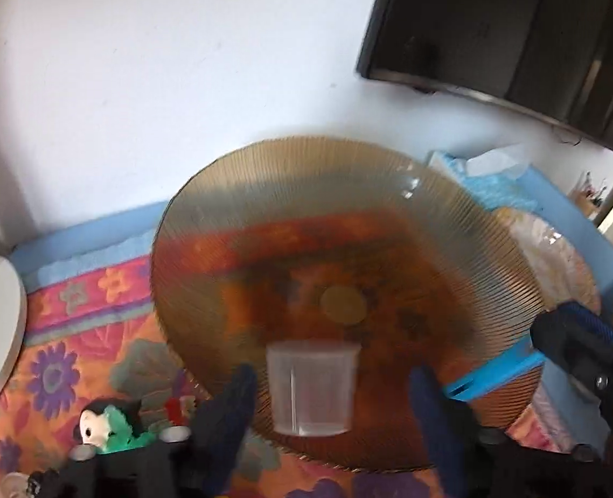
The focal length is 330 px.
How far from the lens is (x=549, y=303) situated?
301 millimetres

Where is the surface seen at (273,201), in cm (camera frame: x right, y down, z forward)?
(-2.9, -4.2, 28.5)

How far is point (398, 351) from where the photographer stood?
0.751ft

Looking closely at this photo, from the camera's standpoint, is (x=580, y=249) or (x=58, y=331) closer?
(x=58, y=331)

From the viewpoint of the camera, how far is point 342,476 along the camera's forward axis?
6.44 inches

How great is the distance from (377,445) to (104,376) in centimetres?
18.0

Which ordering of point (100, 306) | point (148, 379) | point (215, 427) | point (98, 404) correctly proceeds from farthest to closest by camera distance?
point (100, 306) → point (148, 379) → point (98, 404) → point (215, 427)

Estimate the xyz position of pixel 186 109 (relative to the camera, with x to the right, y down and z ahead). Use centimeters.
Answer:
(-10.9, -12.8, 26.7)

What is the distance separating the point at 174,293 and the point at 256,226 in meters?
0.12

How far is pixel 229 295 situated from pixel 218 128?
0.16m

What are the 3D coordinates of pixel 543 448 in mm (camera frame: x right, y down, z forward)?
(188, 154, 176)

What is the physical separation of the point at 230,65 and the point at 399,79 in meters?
0.14

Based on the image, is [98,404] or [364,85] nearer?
[98,404]

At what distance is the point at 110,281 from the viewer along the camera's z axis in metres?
0.23

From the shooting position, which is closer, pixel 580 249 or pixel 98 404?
pixel 98 404

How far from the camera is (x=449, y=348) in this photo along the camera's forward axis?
0.761 ft

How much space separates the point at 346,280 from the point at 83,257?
0.760 feet

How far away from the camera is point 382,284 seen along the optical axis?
10.81 inches

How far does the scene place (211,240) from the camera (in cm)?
24.1

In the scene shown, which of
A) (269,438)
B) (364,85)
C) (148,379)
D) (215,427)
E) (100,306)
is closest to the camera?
(215,427)

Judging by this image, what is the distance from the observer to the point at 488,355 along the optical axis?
0.677 ft

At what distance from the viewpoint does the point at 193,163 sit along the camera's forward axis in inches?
12.23

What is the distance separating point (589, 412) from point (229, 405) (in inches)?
13.77
